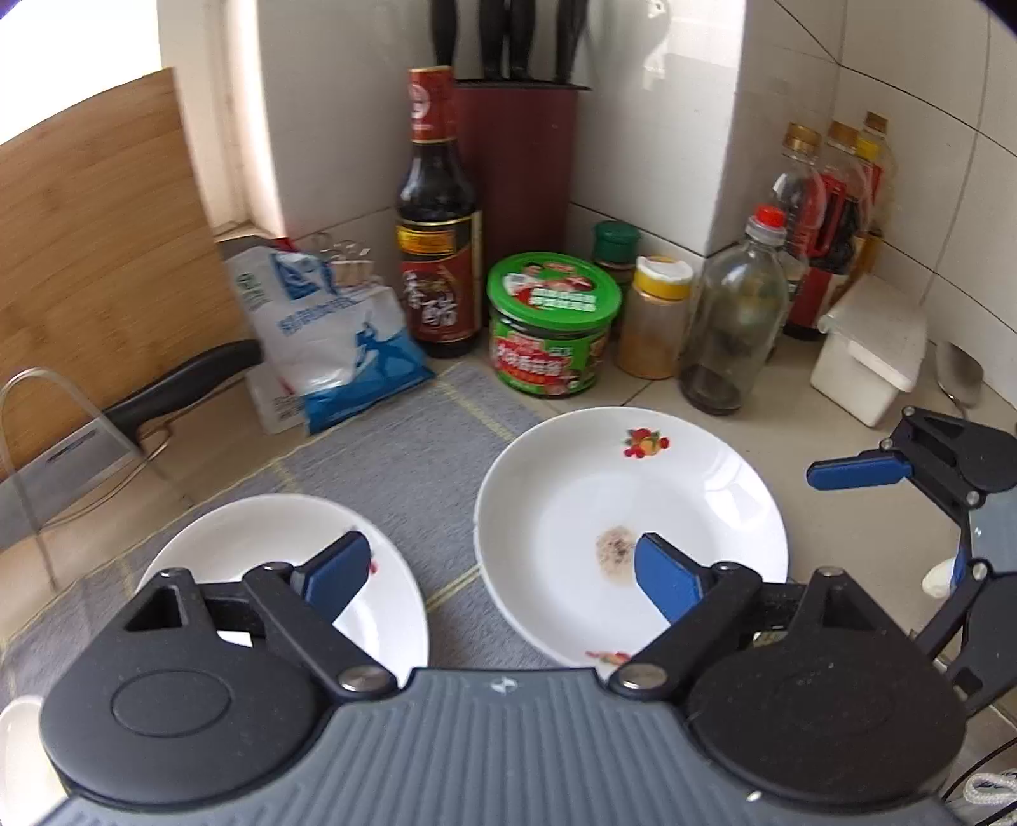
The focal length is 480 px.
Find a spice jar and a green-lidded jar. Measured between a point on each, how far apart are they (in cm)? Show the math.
Spice jar: at (658, 302), depth ≈ 35.8 cm
Green-lidded jar: at (556, 305), depth ≈ 34.1 cm
Difference across the image ≈ 8.6 cm
Depth difference = 35.8 − 34.1 = 1.7 cm
Straight-line distance = √(difference across the image² + depth difference²) = √(8.6² + 1.7²) = 8.8 cm
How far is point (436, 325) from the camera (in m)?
0.393
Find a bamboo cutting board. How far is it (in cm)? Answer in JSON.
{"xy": [114, 288], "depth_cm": 23.5}
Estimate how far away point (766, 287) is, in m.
0.291
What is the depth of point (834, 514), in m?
0.300
